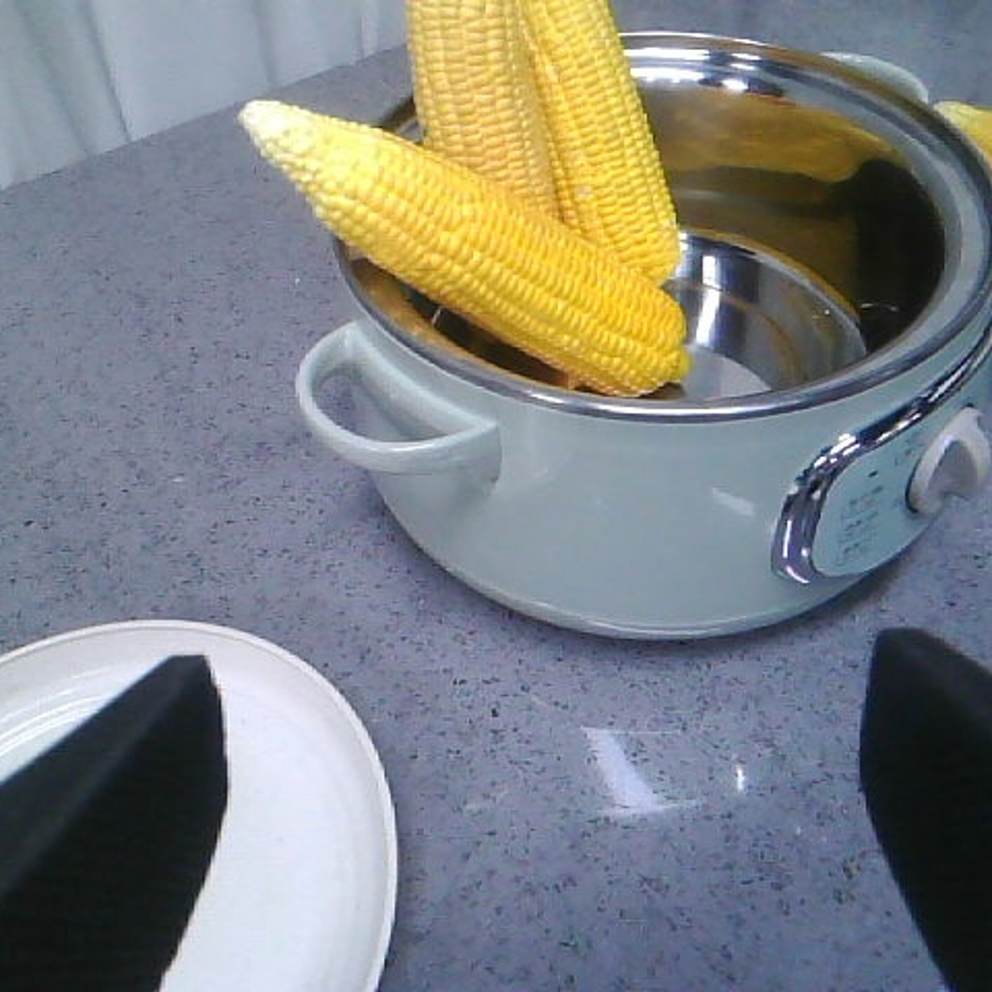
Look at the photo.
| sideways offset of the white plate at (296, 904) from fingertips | Left: 75mm |
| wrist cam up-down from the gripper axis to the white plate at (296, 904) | Down: 183mm |
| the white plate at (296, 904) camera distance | 327mm |
